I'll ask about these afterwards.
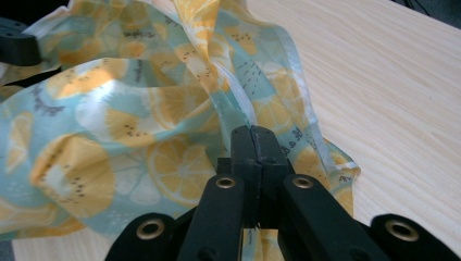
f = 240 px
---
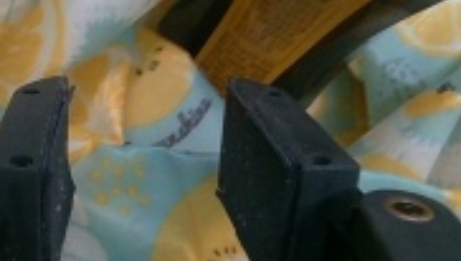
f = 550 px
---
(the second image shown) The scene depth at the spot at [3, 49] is 13.6 cm.
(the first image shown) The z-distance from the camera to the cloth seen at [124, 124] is 11.5 cm.
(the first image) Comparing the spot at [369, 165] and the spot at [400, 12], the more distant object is the spot at [400, 12].
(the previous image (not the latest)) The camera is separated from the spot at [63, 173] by 11.1 cm.
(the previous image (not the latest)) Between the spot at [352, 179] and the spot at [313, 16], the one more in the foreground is the spot at [352, 179].
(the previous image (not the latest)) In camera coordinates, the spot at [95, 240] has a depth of 24.4 cm.
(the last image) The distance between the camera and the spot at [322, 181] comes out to 8.4 cm.
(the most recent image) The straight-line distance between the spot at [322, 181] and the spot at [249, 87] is 3.4 cm.
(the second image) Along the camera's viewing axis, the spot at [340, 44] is 14.0 cm out.
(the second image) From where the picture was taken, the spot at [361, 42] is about 13.9 cm away.
